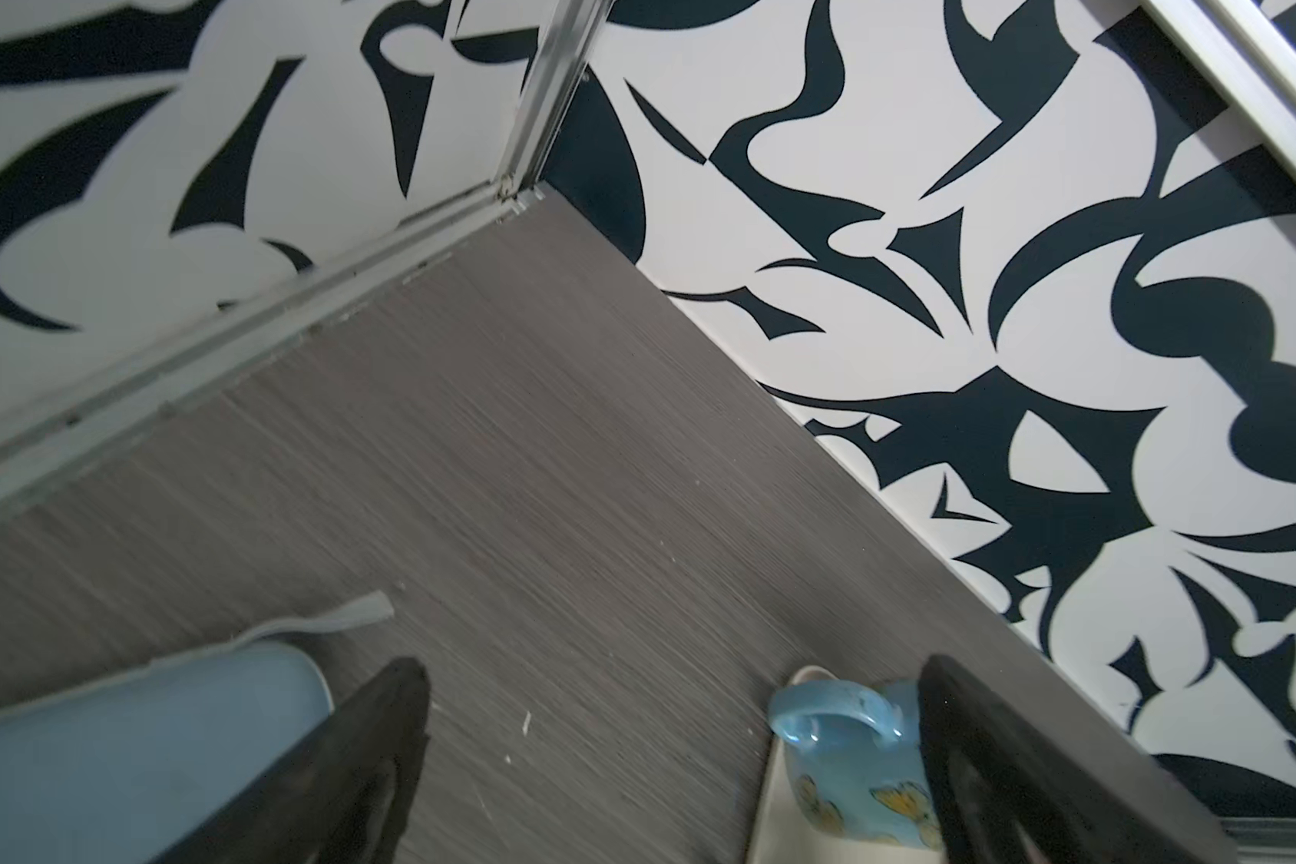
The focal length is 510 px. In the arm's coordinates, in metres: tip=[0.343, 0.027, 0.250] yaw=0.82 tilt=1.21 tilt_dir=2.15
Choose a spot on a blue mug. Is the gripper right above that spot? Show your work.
Blue mug: at (844, 726)
Going straight down, the gripper lands at: (396, 785)
Gap right in the picture ~ 0.247 m
Gap up in the picture ~ 0.032 m
Picture right, in the arm's axes = (cos(yaw), sin(yaw)) = (cos(0.82), sin(0.82)) = (0.682, 0.731)
Picture up, in the arm's axes = (-sin(yaw), cos(yaw)) = (-0.731, 0.682)
Move = gap right * picture right + gap up * picture up = 0.247 * (0.682, 0.731) + 0.032 * (-0.731, 0.682) = (0.145, 0.202) m
Goal = tip + move = (0.343, 0.027) + (0.145, 0.202) = (0.488, 0.229) m
Length of the move = sqrt(0.145**2 + 0.202**2) = 0.249 m
Lined up (within 0.02 m)? 0.249 >= 0.02, so no
